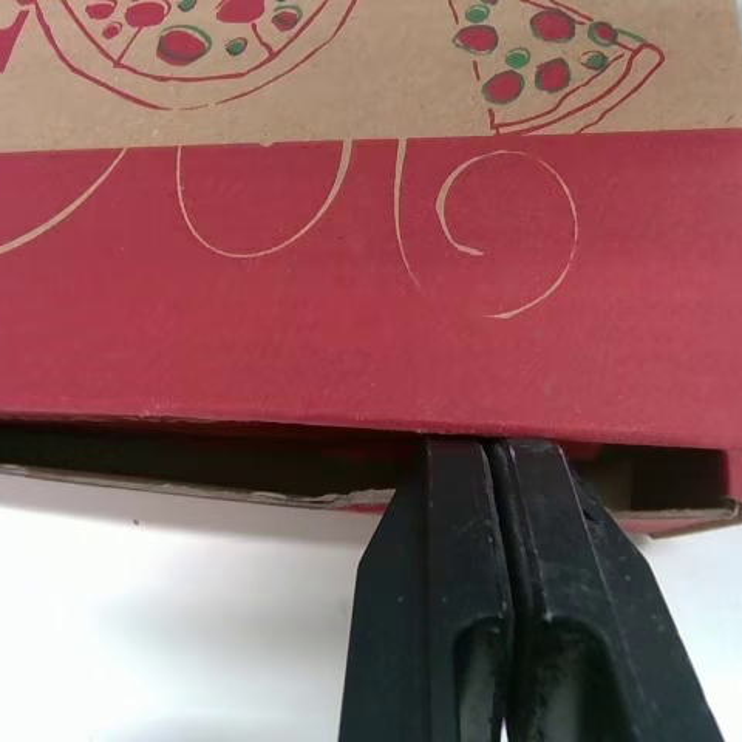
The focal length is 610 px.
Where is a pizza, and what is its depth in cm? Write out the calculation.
Pixel: (560, 65)
Endpoints: (472, 66), (659, 66)
Size in the image = 659 − 472 = 187 px
True size ≈ 3.3 cm
Depth = focal length × true size ÷ size in the image = 610 × 3.3 ÷ 187 = 10.8 cm
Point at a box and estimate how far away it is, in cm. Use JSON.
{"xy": [418, 217], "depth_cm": 9.9}
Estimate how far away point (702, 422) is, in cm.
8.1
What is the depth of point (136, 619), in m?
0.142
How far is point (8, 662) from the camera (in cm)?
14.1
